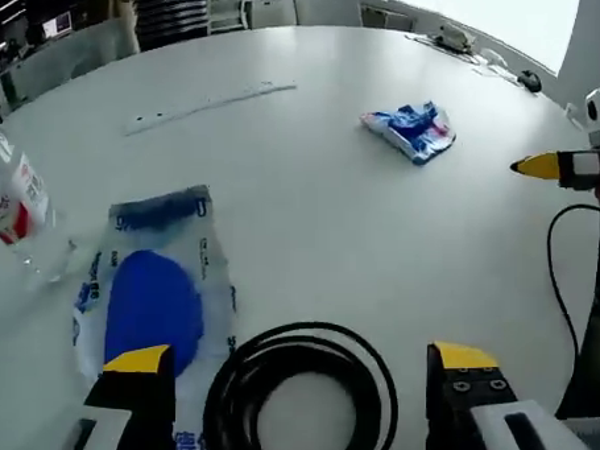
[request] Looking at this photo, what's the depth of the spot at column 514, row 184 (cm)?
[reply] Maybe 32.0 centimeters.
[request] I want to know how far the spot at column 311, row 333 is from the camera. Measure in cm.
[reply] The camera is 17.8 centimeters from the spot at column 311, row 333.
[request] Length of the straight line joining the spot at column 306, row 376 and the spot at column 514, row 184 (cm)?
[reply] ~38.9 centimeters
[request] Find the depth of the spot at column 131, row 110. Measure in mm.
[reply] The depth is 378 millimeters.
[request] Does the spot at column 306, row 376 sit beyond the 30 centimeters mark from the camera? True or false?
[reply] false
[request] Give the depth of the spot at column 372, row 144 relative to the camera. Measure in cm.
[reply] Estimated at 33.4 centimeters.
